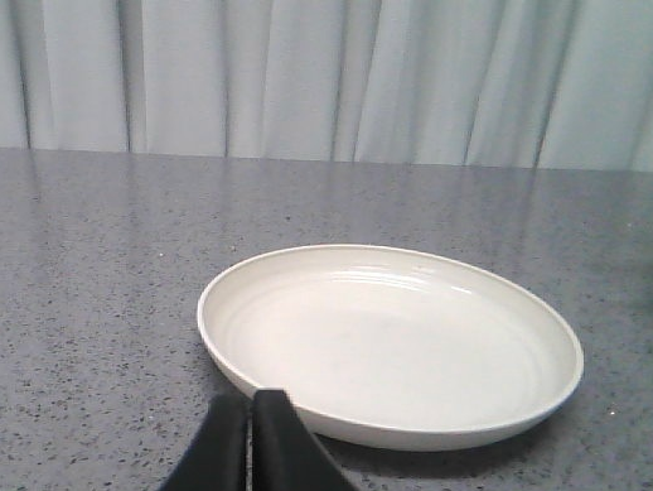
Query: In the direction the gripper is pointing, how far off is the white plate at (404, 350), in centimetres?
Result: Around 20.2 centimetres forward.
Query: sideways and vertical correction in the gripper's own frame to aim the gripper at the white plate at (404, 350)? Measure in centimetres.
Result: Aligning the claw with the white plate at (404, 350) in the gripper's own frame takes 8.9 centimetres to the right and 9.3 centimetres down.
